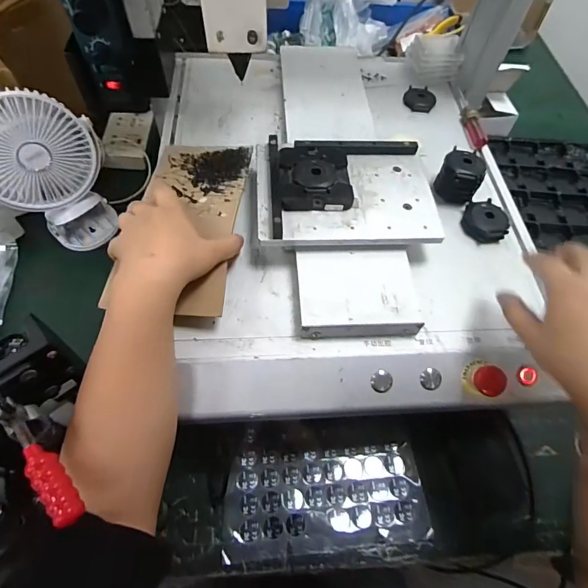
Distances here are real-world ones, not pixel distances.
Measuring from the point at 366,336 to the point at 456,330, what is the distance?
3.77 inches

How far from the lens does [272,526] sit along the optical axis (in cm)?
43.3

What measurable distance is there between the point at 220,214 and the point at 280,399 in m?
0.213

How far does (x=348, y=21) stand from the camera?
2.636 feet

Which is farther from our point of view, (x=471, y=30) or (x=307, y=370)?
(x=471, y=30)

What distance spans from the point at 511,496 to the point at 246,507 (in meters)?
0.311

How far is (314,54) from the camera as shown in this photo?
0.602m

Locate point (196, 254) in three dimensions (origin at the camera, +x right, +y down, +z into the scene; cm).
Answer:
(-8.9, -3.6, 35.5)

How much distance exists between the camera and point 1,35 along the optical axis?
0.528m

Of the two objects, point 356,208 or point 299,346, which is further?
point 356,208

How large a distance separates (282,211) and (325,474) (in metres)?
0.309

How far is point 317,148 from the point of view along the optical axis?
461mm

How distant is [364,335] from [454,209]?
22.4 cm

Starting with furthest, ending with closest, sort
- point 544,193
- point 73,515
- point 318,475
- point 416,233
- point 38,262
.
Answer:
point 544,193, point 38,262, point 318,475, point 416,233, point 73,515

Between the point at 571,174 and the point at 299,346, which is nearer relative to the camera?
the point at 299,346

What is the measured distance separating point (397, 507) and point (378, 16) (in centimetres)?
93.8

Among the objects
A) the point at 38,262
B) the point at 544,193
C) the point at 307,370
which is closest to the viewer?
the point at 307,370

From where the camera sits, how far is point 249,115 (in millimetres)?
562

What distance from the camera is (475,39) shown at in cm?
58.2

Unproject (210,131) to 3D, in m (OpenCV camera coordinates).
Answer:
(-0.116, -0.226, 0.541)

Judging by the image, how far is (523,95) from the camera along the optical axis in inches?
35.51

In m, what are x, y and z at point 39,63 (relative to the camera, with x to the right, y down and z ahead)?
(-0.379, -0.343, 0.581)

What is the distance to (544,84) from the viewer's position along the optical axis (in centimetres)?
91.4
